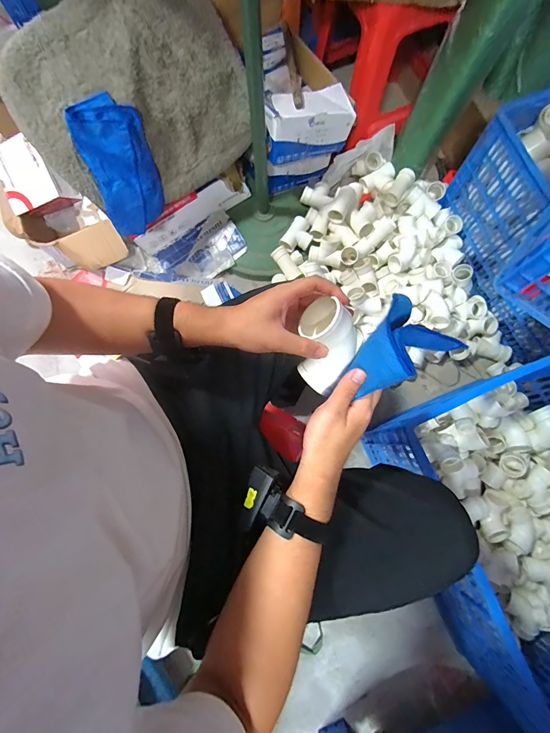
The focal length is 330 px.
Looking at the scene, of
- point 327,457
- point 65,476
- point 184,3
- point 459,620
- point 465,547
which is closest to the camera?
point 65,476

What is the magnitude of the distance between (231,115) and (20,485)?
0.992 metres

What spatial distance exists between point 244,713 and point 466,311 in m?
1.099

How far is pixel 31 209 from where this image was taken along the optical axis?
41.59 inches

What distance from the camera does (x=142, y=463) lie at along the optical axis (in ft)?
1.118

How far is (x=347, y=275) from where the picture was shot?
3.505ft

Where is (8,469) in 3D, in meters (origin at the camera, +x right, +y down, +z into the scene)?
(-0.169, 0.065, 0.210)

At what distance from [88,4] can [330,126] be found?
0.619 m

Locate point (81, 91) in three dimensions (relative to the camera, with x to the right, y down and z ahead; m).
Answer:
(-0.432, -0.614, 0.742)

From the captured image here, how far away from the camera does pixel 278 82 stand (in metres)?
1.024

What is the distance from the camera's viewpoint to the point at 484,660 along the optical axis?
0.769 m

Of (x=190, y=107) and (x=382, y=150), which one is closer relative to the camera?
(x=190, y=107)

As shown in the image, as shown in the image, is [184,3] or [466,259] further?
[466,259]

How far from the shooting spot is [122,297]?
0.367 meters

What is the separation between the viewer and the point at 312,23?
1006mm

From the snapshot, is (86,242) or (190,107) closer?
(190,107)

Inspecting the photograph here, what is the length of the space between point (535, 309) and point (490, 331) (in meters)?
0.378

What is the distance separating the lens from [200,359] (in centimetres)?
42.6

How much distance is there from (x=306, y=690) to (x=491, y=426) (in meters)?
0.846

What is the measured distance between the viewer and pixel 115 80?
74.6cm

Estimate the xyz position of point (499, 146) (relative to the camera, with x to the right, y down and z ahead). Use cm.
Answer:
(55.7, -54.5, 82.3)

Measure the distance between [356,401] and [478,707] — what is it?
36.39 inches

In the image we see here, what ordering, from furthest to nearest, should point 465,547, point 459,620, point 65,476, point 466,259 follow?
point 466,259, point 459,620, point 465,547, point 65,476
